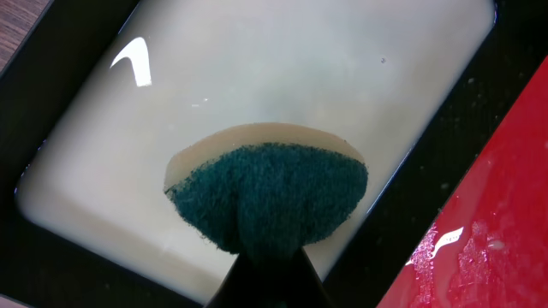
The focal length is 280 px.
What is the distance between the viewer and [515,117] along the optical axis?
0.19 meters

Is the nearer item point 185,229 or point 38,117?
point 38,117

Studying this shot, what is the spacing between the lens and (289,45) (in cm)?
15.2

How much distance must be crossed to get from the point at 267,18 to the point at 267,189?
107 millimetres

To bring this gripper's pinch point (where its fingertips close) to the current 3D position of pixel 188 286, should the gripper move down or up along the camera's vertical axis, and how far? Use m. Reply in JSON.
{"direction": "down", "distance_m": 0.043}

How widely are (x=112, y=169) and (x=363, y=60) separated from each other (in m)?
0.15

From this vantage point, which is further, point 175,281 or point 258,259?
point 175,281

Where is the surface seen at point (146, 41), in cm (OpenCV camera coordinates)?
(-6.4, -5.7, 13.8)

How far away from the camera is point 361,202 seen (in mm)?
172

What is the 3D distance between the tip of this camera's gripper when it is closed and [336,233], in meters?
0.09

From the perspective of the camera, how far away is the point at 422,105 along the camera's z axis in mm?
172

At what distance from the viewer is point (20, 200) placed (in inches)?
5.31

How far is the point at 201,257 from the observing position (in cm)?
15.9

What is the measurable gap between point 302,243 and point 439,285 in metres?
0.17

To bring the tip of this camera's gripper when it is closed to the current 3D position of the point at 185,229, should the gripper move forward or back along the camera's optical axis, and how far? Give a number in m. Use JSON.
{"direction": "forward", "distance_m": 0.060}

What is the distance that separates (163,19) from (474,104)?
0.17m

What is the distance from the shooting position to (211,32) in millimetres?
144

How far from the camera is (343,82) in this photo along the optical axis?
161 mm

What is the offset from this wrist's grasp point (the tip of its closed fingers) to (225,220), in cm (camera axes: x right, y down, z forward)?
(-1.4, -1.4, -1.3)

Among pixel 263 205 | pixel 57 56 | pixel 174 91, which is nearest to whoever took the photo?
pixel 263 205

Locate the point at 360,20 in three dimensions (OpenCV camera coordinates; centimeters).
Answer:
(4.9, -7.7, 15.8)

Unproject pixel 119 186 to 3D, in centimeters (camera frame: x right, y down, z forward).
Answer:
(-8.1, 1.6, 14.5)

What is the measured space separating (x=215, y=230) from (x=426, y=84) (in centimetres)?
15.7

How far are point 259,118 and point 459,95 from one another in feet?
0.40

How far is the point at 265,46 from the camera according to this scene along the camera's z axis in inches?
5.90

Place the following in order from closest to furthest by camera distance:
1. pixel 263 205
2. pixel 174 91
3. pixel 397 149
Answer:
pixel 263 205, pixel 174 91, pixel 397 149
